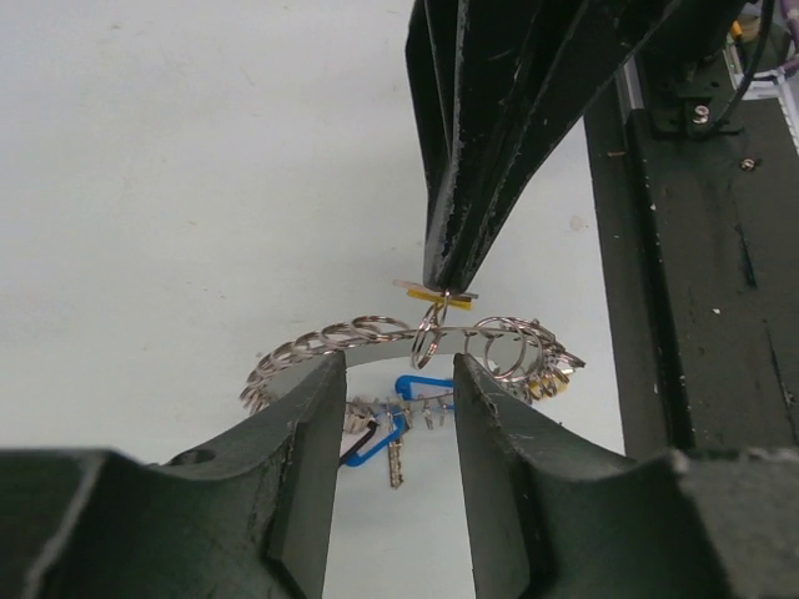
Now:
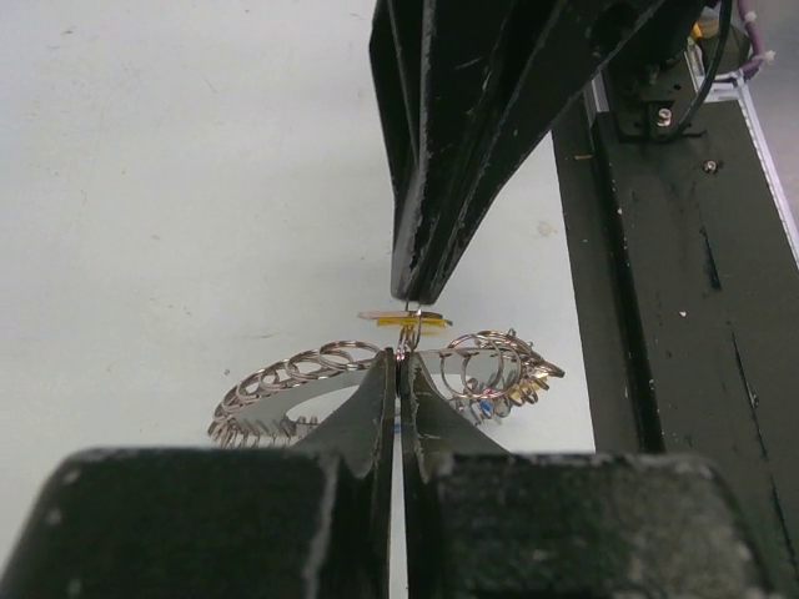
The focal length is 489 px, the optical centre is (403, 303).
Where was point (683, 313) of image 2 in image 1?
[717, 311]
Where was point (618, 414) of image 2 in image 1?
[647, 410]
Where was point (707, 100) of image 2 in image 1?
[745, 97]
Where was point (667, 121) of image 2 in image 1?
[703, 118]
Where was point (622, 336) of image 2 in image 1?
[653, 332]
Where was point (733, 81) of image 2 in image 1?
[773, 79]
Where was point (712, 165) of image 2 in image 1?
[749, 163]
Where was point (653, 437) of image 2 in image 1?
[683, 434]
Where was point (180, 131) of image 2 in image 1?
[219, 122]
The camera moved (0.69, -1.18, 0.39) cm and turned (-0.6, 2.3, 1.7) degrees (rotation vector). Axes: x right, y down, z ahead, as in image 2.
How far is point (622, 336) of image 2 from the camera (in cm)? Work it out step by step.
Match in image 1: (653, 332)
Lens distortion: small
Without the rotation = (653, 332) rotated by (0.6, -2.3, -1.7) degrees = (629, 319)
Parallax in y = 319 - 336 = -17 px
Pixels from centre = 319 - 303 = 16 px
Depth = (focal length * move down - pixels from centre * move ahead) / parallax = (489 * (-1.18) - 16 * 0.39) / (-17) = (-577.02 - 6.24) / (-17) = -583.26 / (-17) = 34.3 cm
